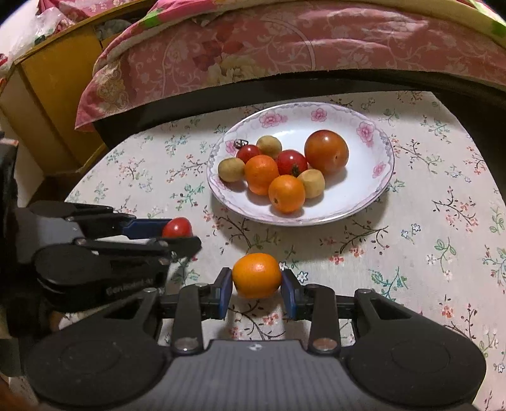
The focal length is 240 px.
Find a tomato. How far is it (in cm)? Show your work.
Position in the image: (290, 162)
Edge pixels: (276, 163), (307, 163)
Size in the image = 307 - 276 = 31 px
Physical size ~ 2.8 cm
Distance from the camera = focal length * physical size / size in the image = 240 * 2.8 / 31 = 21.7 cm
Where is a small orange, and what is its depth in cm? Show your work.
Position in the image: (287, 193)
Edge pixels: (282, 175), (291, 212)
Size in the image = sqrt((291 - 282)**2 + (212 - 175)**2) = 38 px
Physical size ~ 3.1 cm
Distance from the camera = focal length * physical size / size in the image = 240 * 3.1 / 38 = 19.6 cm
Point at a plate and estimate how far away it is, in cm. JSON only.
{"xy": [350, 190], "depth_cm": 19.9}
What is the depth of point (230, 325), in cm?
16.4
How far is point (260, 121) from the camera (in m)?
0.270
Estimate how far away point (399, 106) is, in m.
0.251
